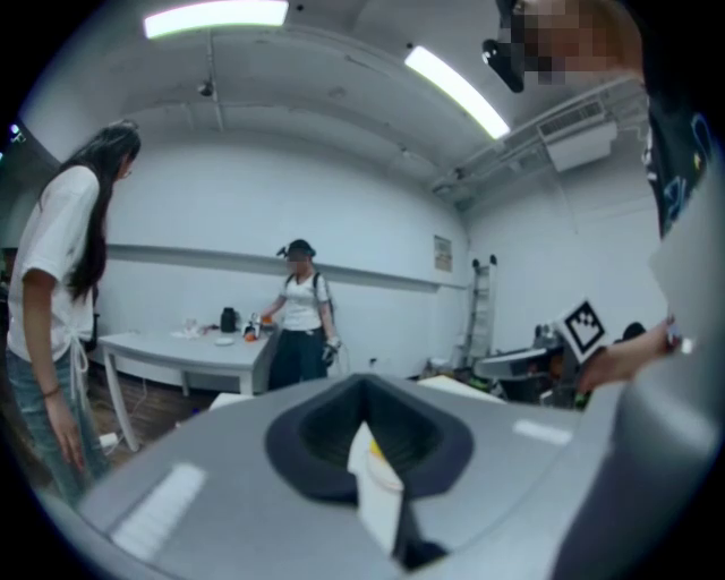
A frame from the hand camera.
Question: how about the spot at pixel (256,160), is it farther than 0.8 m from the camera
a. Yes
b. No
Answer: a

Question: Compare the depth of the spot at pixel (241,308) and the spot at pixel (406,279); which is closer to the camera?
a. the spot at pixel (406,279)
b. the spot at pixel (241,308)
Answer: b

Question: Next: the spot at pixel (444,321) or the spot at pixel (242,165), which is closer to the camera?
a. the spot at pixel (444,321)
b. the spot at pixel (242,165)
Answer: b

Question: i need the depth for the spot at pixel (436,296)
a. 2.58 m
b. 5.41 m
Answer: a

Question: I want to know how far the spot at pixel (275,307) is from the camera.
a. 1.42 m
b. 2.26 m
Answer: a

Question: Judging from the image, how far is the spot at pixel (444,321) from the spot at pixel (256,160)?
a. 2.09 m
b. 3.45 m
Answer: b

